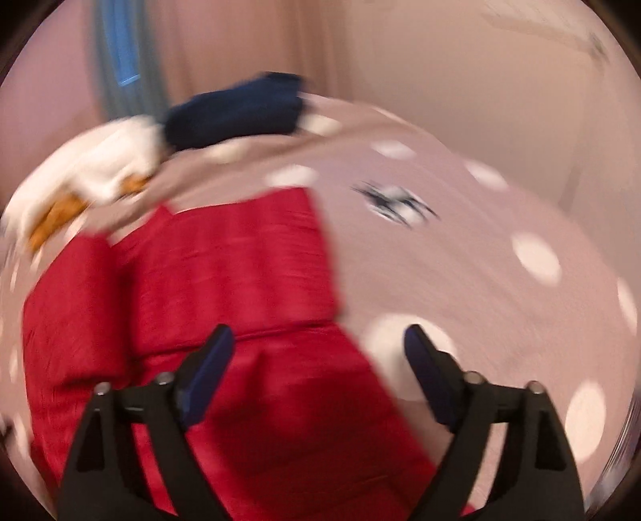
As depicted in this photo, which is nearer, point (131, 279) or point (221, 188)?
point (131, 279)

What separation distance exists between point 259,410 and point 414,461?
0.098m

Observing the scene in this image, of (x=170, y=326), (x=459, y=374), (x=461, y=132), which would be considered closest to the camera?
(x=459, y=374)

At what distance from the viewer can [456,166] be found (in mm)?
343

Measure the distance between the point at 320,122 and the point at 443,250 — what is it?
14.57 inches

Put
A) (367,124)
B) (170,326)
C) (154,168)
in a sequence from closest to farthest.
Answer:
(170,326), (154,168), (367,124)

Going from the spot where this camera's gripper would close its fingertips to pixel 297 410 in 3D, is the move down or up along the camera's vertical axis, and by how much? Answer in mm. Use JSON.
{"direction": "down", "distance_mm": 50}

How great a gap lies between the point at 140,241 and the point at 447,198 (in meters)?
0.408

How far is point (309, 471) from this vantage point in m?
0.097

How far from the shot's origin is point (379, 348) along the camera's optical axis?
0.166 m

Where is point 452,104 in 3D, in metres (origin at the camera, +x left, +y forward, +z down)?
(-0.462, 0.648, -0.557)

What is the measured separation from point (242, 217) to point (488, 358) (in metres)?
0.245

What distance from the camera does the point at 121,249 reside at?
257mm

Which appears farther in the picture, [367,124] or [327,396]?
[367,124]

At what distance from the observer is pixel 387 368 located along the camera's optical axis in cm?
15.5

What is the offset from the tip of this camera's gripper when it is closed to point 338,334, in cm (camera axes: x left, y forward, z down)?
(-1.0, 3.0, 1.2)

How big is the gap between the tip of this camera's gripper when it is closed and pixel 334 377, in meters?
0.035

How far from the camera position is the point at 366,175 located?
1.116 feet

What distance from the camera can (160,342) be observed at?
14.8 cm

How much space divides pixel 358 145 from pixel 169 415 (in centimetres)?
47.6

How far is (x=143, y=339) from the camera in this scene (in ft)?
0.492

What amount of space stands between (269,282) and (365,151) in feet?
1.101

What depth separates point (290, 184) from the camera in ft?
1.152

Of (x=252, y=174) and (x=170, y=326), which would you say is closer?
(x=170, y=326)

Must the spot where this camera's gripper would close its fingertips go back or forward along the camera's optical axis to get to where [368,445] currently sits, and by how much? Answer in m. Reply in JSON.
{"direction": "back", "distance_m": 0.020}

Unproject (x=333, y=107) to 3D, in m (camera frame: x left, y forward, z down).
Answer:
(-0.027, 0.491, -0.358)

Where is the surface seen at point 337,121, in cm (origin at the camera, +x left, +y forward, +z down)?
(-3.3, 44.8, -29.0)
